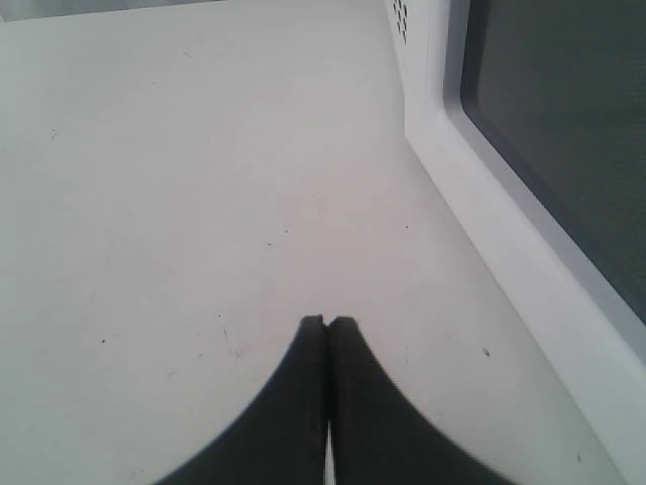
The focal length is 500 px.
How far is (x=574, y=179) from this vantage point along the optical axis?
0.670ft

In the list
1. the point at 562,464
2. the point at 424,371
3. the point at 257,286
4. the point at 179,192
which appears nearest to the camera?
the point at 562,464

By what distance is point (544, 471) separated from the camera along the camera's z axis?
204 millimetres

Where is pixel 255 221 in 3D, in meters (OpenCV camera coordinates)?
(-0.044, 0.001, 0.336)

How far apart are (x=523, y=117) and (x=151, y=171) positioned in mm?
277

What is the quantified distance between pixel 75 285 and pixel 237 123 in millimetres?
199

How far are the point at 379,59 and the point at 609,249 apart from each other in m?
0.374

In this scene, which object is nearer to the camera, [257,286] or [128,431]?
[128,431]

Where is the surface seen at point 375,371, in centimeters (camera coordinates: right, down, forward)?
(1.0, 2.7, 9.0)

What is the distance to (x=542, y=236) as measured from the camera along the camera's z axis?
0.711 feet

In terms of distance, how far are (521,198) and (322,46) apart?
38.0cm

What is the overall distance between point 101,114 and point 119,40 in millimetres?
190

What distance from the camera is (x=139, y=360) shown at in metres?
0.258

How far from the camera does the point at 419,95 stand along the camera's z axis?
1.056 ft

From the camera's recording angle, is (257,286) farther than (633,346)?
Yes

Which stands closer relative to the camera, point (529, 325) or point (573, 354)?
point (573, 354)

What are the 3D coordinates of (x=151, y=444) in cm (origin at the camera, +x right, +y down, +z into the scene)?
(-7.6, 10.0, 22.4)

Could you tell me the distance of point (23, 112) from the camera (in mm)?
482

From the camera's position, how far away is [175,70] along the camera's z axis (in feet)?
1.751

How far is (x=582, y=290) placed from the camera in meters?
0.196

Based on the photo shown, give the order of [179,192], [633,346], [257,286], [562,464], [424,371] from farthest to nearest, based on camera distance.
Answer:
1. [179,192]
2. [257,286]
3. [424,371]
4. [562,464]
5. [633,346]

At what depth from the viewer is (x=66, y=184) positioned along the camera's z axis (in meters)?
0.385

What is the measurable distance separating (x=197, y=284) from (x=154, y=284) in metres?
0.026
